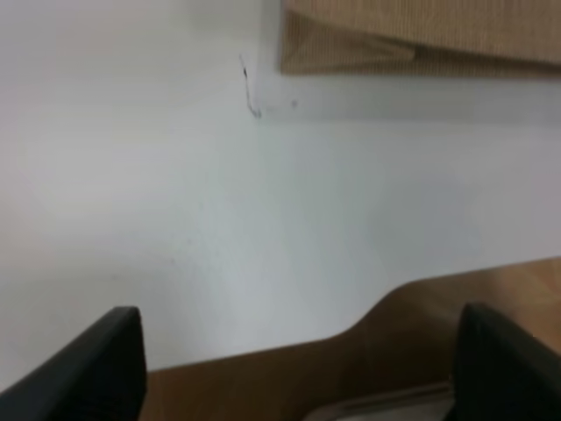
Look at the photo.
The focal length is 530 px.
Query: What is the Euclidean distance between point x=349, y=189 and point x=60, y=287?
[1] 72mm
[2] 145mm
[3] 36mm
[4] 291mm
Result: [2] 145mm
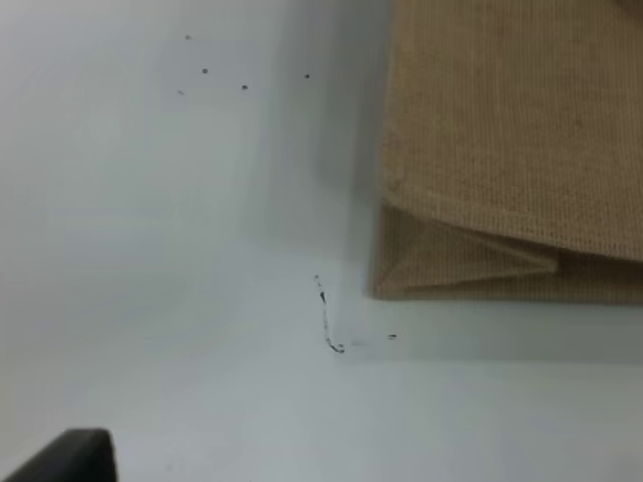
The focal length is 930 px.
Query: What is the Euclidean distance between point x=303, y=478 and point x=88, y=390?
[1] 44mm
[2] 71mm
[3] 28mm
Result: [2] 71mm
